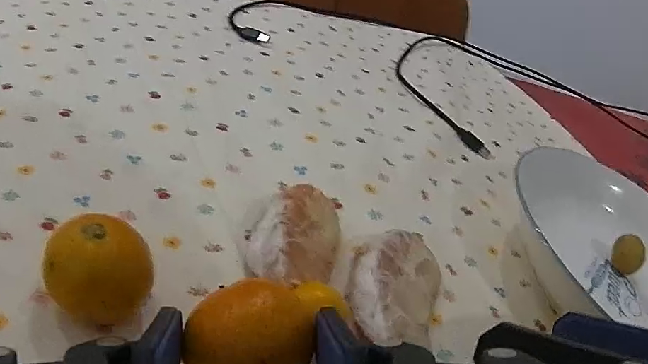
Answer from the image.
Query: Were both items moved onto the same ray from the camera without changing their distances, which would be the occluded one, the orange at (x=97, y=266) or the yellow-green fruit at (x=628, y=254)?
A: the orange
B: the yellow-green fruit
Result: B
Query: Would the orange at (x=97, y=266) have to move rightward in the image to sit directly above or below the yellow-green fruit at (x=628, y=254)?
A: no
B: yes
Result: B
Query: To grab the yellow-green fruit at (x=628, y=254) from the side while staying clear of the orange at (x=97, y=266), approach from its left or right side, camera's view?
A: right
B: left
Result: A
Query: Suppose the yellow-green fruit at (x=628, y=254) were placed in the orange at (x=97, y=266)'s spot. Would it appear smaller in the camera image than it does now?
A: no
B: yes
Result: A
